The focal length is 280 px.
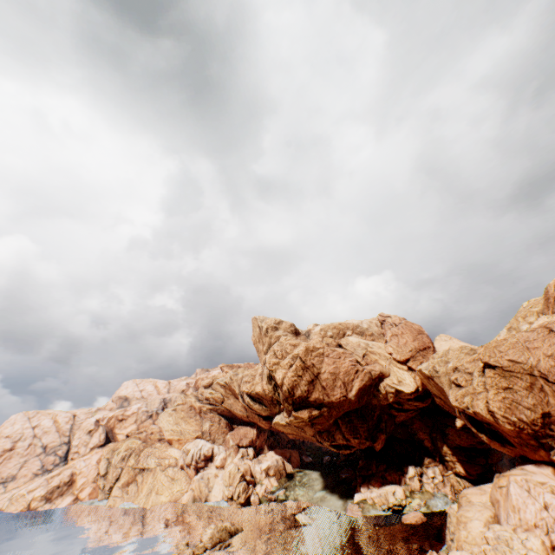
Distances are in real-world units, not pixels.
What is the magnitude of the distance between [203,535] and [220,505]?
24277mm

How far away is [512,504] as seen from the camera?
94.1ft

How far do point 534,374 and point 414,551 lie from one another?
30.7 meters

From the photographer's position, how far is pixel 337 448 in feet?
210

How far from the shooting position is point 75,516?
69.3 metres

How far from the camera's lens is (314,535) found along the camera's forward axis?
47750mm

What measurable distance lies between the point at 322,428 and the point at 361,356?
1821cm

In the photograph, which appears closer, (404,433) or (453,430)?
(453,430)

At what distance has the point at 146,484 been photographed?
79.1 metres

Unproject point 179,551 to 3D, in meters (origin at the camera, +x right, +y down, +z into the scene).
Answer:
(-15.50, 43.61, 44.09)

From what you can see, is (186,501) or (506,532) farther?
(186,501)

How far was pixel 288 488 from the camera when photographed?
71938mm

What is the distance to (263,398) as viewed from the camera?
76875mm

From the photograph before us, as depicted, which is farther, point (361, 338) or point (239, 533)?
point (361, 338)

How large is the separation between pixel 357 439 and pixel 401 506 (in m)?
14.1

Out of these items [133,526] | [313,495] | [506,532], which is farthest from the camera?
[313,495]

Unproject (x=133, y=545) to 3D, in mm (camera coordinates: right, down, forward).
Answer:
(-25902, 47992, 49781)

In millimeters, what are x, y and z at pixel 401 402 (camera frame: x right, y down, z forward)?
(27693, 28082, 62188)

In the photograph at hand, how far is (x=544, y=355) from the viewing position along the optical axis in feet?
109

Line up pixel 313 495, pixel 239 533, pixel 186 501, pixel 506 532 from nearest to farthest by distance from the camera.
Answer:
pixel 506 532 → pixel 239 533 → pixel 313 495 → pixel 186 501

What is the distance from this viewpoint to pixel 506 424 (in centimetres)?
3334

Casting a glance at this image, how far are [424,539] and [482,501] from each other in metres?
17.3

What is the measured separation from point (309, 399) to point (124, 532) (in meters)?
45.8
